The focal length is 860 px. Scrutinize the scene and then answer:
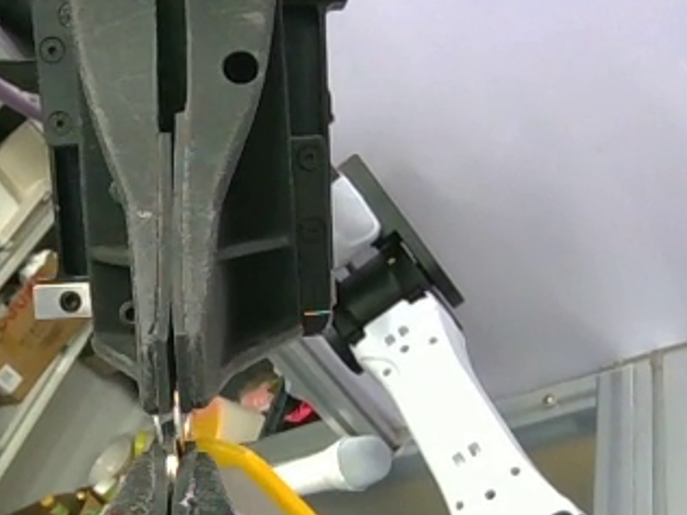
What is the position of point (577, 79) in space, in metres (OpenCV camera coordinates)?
(0.143, -0.109, 0.574)

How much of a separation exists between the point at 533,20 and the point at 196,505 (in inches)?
19.52

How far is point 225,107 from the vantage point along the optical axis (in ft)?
0.589

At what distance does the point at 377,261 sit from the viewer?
1.848ft

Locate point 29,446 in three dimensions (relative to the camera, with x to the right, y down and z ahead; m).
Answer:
(-0.932, 0.558, 2.402)

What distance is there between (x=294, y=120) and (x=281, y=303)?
1.77 inches

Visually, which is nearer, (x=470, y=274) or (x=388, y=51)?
(x=388, y=51)

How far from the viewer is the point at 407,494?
73.6 cm

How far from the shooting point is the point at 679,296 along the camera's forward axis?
0.662m

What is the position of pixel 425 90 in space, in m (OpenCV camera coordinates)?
(0.052, -0.110, 0.599)

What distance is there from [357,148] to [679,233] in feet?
0.749

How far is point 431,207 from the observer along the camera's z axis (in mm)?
659

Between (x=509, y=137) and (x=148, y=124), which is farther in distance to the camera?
(x=509, y=137)

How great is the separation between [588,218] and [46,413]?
7.309 feet

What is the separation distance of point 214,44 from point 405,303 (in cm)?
37.7

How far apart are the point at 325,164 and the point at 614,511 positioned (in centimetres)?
47.6

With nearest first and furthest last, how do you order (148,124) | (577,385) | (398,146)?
(148,124)
(398,146)
(577,385)

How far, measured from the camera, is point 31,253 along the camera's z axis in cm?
237.8

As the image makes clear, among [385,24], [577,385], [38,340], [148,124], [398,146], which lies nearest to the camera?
[148,124]

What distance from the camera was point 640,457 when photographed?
2.063 ft

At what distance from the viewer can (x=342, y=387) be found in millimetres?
763

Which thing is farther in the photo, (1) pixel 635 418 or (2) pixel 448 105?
(1) pixel 635 418

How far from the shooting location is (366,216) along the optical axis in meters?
0.563
